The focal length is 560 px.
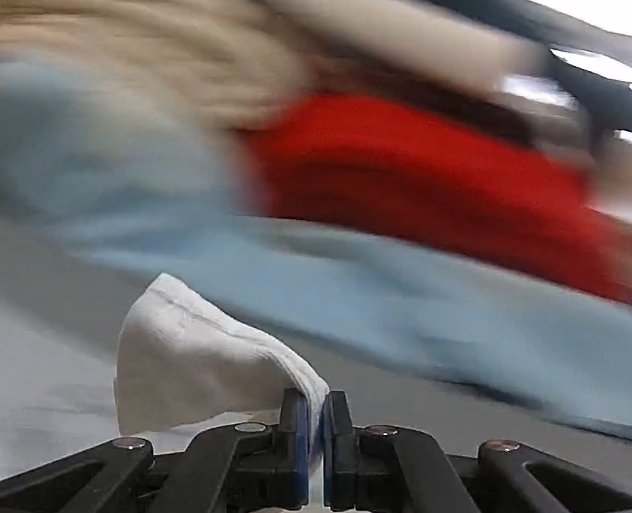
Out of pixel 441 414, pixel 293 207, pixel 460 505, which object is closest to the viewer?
pixel 460 505

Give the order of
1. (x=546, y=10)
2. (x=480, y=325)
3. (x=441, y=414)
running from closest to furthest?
1. (x=441, y=414)
2. (x=480, y=325)
3. (x=546, y=10)

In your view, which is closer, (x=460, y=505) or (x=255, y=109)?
(x=460, y=505)

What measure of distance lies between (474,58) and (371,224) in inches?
11.17

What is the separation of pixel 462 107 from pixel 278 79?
0.27 m

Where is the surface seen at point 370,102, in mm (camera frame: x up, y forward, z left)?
(218, 773, -77)

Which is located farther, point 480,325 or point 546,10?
point 546,10

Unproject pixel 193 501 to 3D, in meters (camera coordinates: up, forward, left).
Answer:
(-0.036, 0.076, 0.018)

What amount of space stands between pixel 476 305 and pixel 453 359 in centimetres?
7.7

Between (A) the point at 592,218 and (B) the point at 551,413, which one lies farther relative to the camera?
(A) the point at 592,218

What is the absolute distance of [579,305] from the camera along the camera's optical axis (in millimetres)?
668

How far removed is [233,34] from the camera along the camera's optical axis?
0.75 m

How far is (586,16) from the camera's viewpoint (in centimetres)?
180.8

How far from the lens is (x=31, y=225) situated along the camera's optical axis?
70.8cm

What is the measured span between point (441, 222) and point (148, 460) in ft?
2.13

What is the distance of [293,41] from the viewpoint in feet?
2.56

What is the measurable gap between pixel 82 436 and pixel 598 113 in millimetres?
852

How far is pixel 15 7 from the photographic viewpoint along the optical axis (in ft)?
2.58

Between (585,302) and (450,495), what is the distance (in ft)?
2.22

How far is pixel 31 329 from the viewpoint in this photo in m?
0.52

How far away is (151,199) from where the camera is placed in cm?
70.5

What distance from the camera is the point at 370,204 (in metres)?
0.72

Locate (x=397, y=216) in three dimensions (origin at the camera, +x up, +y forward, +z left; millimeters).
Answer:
(51, 717, -105)
